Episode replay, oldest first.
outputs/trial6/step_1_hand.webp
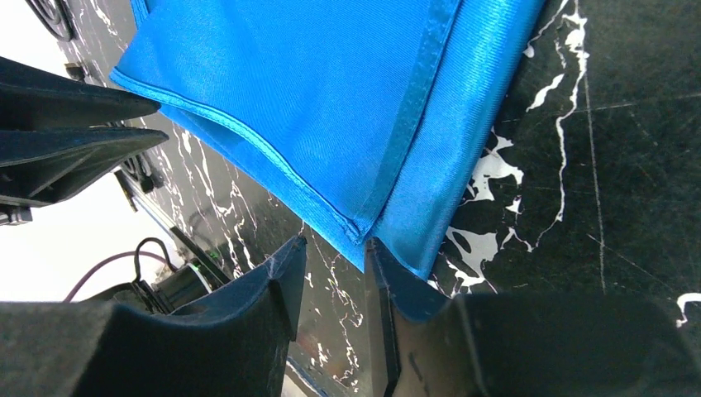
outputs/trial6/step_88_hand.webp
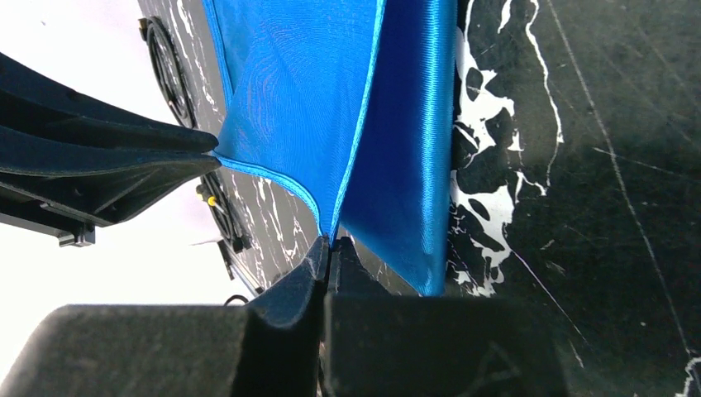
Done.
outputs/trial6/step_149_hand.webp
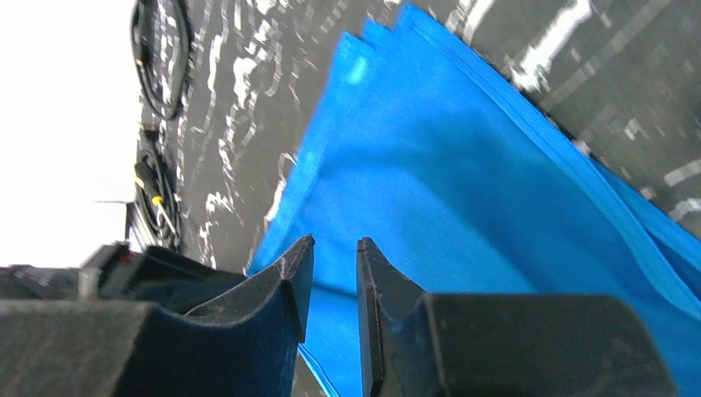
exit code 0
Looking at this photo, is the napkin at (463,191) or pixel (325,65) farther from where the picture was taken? Pixel (325,65)
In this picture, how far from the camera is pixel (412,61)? 17.6 centimetres
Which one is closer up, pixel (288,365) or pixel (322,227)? Pixel (288,365)
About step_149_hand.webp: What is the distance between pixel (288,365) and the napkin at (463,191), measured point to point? 11.1 centimetres
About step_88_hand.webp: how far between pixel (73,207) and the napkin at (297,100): 13.9 centimetres
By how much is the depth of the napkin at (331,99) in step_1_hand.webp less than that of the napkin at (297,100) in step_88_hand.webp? 4.9 centimetres
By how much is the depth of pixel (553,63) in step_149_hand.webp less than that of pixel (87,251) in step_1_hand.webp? 50.3 centimetres
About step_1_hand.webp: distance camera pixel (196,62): 18.5 centimetres
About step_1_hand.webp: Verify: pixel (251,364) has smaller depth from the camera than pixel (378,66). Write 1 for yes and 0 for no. 1
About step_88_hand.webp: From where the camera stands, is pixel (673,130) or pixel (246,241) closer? Pixel (673,130)
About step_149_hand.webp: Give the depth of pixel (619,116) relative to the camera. 12.6 centimetres
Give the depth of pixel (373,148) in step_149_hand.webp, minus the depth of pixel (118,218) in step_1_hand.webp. -46.0 centimetres
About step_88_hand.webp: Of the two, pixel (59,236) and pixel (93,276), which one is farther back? Pixel (93,276)
